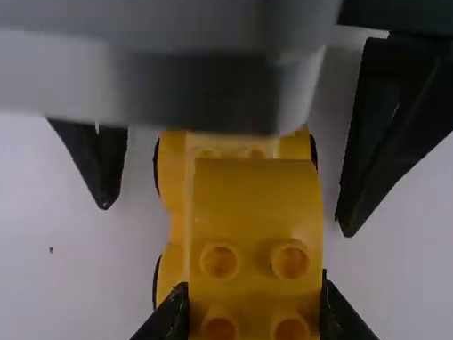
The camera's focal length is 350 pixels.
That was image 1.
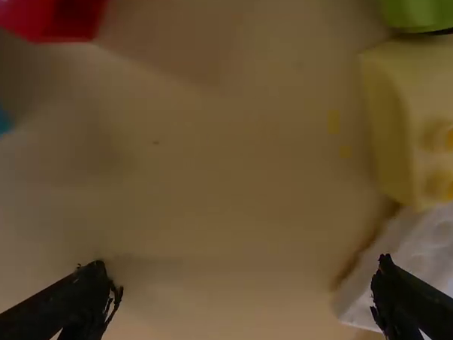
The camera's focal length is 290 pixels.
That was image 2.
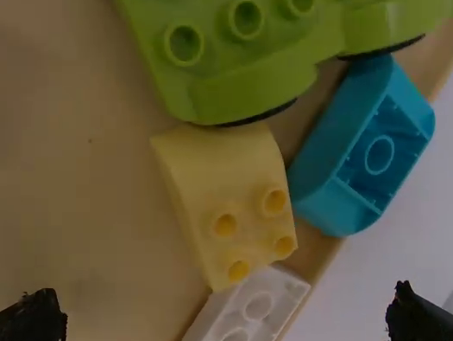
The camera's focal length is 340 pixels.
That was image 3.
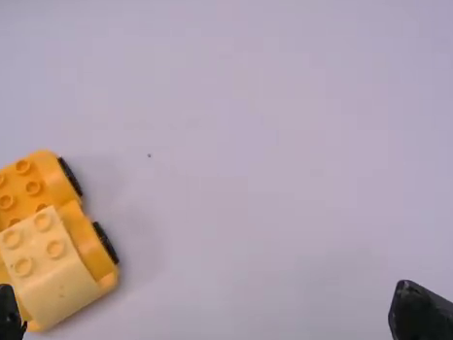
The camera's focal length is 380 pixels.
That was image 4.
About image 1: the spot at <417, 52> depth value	9.5 centimeters.
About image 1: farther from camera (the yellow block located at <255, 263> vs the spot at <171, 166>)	The spot at <171, 166>.
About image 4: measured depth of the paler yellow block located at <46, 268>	17.6 centimeters.
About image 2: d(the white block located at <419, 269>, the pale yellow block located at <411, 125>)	6.6 centimeters.
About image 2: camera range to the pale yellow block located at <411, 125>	7.4 centimeters.
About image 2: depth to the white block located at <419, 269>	10.9 centimeters.
